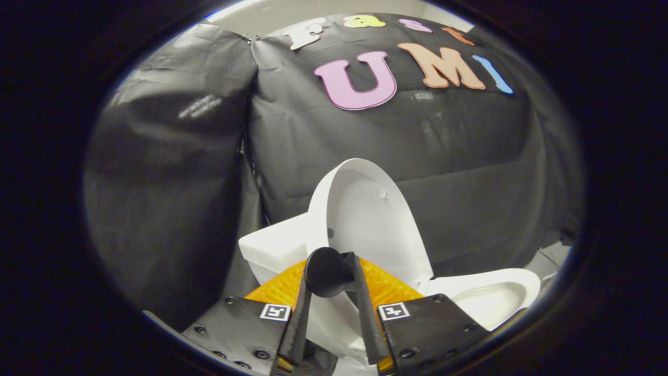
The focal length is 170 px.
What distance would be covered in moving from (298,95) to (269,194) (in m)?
0.491

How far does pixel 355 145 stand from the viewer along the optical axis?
0.569 m

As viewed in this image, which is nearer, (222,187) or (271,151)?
(222,187)

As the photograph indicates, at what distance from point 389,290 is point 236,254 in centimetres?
53.7

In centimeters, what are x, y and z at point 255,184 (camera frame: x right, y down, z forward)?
(-34.0, -4.8, 64.1)

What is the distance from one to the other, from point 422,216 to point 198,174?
28.94 inches

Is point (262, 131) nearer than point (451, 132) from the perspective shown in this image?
No

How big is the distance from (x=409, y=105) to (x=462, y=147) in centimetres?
25.0

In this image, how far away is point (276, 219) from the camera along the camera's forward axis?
0.686 meters

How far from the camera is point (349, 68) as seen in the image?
1.612 feet

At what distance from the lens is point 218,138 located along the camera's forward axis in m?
0.444

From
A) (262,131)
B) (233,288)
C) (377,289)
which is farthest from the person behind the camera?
(262,131)

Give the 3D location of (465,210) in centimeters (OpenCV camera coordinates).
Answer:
(45.6, 6.6, 49.2)

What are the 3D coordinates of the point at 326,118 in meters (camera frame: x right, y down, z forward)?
(-0.043, -0.322, 0.574)

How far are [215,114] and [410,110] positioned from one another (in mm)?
671

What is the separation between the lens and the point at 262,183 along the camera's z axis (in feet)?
2.199

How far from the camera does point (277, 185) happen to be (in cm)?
65.5

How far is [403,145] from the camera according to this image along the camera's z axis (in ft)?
1.729

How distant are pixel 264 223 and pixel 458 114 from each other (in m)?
0.882

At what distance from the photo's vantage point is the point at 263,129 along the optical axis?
0.622 m

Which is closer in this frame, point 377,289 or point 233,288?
point 377,289

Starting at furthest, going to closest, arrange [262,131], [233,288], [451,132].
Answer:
[262,131] → [451,132] → [233,288]

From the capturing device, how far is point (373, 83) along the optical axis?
1.612 ft
